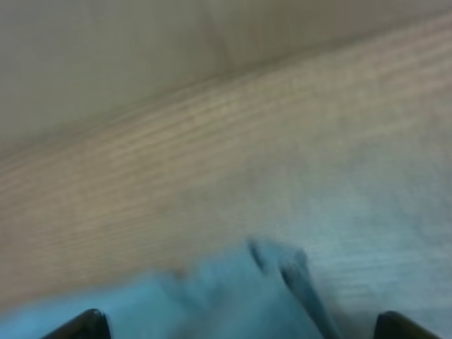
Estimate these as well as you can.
To face the grey cloth at <217, 338> head-on, the hand should translate 0.5 in to the left and 2.6 in down.
Depth-wise, along the approach, the grey cloth at <217, 338> lies in front of the fingers by 2.4 in.
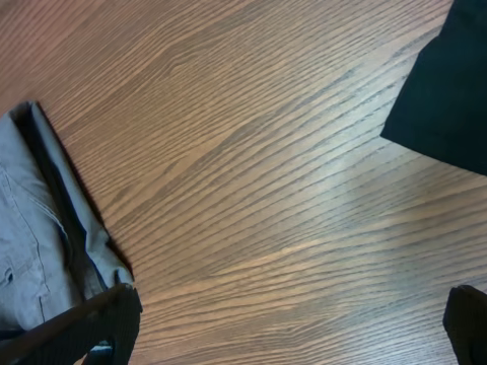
Depth-wise, along the approach, the grey cloth at <46, 264> lies in front of the fingers by 9.8 in.
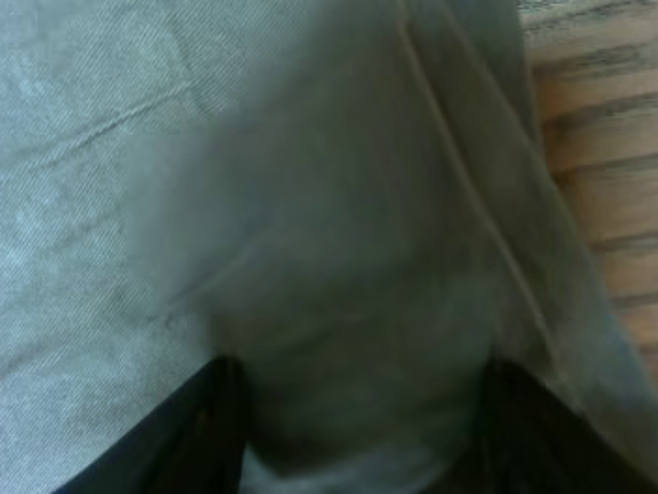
Depth-wise, along the approach, the grey cloth at <156, 150> lies in front of the fingers by 0.6 in.
